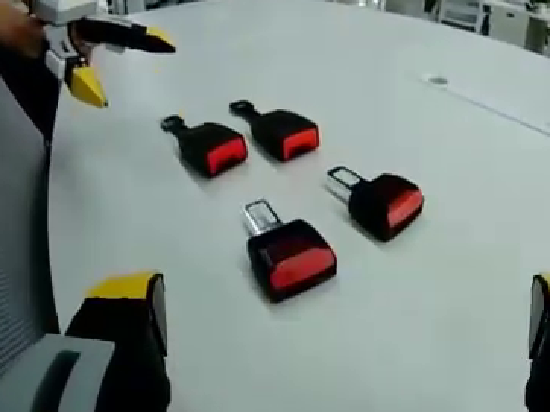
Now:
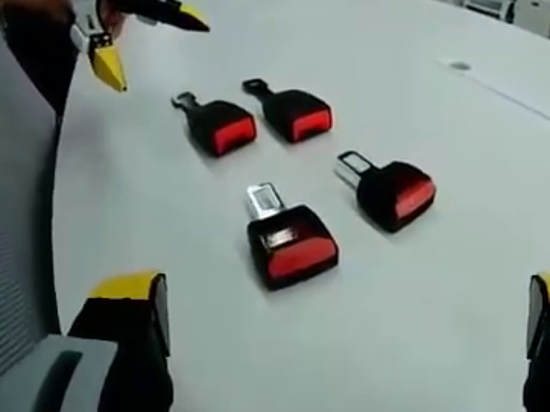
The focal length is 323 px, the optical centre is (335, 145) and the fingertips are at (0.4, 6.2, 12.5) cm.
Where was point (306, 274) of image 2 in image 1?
[306, 285]
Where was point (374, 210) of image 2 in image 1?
[366, 221]
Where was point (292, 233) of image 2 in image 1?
[291, 246]
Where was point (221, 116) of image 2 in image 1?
[212, 137]
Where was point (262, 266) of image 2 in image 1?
[263, 279]
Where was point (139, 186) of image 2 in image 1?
[133, 207]
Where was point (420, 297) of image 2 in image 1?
[416, 300]
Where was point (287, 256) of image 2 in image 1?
[288, 268]
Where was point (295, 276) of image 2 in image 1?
[295, 287]
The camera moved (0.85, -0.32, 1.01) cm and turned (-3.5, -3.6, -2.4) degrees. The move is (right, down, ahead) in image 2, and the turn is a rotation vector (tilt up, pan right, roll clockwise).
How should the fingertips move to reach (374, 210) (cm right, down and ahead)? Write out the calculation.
In image 1: (366, 221)
Lens distortion: small
Corrected for the turn = (366, 221) rotated by (3.5, 3.6, 2.4) degrees = (383, 203)
Parallax in x = 383 - 374 = 9 px, too small to triangulate
Estimated depth ≈ 24.0 cm
Right of the camera ≈ 3.0 cm
Down from the camera ≈ 5.0 cm
From the fingertips = (right, down, depth) - fingertips = (3.0, 5.0, 24.0) - (0.4, 6.2, 12.5) = (2.6, -1.2, 11.5) cm
Between the fingers? no
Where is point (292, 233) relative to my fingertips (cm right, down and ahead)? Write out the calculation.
In image 1: (291, 246)
Lens distortion: small
Corrected for the turn = (291, 246) rotated by (3.5, 3.6, 2.4) degrees = (308, 223)
Parallax in x = 308 - 292 = 16 px
Pixels from centre = 308 - 335 = -27 px
Depth = (focal length · move right - pixels from centre · move ahead) / parallax = (323 · 0.85 - (-27) · 1.01) / 16 = (274.55 - (-27.27)) / 16 = 301.82 / 16 = 18.9 cm
Right of the camera ≈ -2.6 cm
Down from the camera ≈ 5.3 cm
From the fingertips = (right, down, depth) - fingertips = (-2.6, 5.3, 18.9) - (0.4, 6.2, 12.5) = (-3.0, -0.9, 6.4) cm
Between the fingers? no
